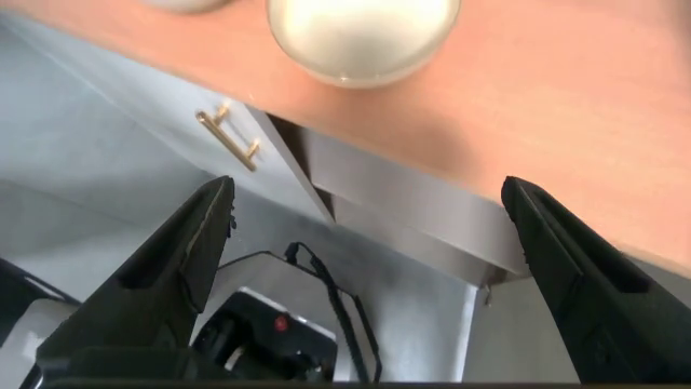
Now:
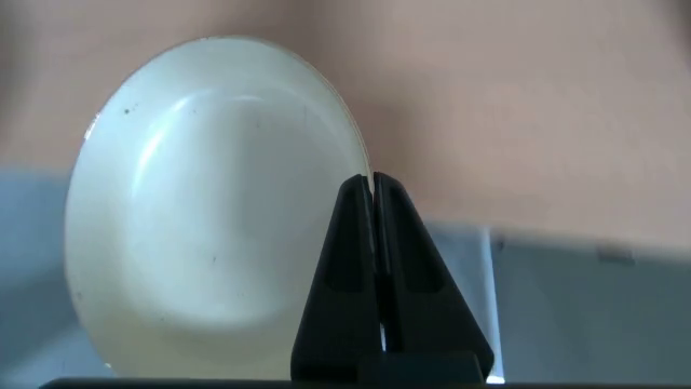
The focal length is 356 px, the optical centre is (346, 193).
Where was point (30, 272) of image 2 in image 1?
[49, 172]
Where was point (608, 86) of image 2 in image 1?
[652, 117]
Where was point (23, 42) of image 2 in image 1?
out of view
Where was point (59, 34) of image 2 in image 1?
out of view
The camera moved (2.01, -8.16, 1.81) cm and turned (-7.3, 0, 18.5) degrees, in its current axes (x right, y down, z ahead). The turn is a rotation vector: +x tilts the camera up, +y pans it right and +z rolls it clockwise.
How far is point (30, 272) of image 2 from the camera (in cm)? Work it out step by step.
Same point in image 1: (49, 172)
Lens distortion: small
Corrected for the turn = (49, 172) rotated by (7.3, 0, -18.5) degrees = (51, 223)
Shift in y = 223 - 272 = -49 px
Pixels from centre = 223 - 193 = 30 px
Depth = (focal length * move down - pixels from centre * move ahead) / shift = (356 * (-8.16) - 30 * 1.81) / (-49) = (-2904.96 - 54.3) / (-49) = -2959.26 / (-49) = 60.4 cm
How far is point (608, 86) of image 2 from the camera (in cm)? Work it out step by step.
Same point in image 1: (652, 117)
Lens distortion: small
Corrected for the turn = (652, 117) rotated by (7.3, 0, -18.5) degrees = (619, -31)
Shift in y = -31 - 86 = -117 px
Pixels from centre = -31 - 193 = -224 px
Depth = (focal length * move down - pixels from centre * move ahead) / shift = (356 * (-8.16) - (-224) * 1.81) / (-117) = (-2904.96 - (-405.44)) / (-117) = -2499.52 / (-117) = 21.4 cm
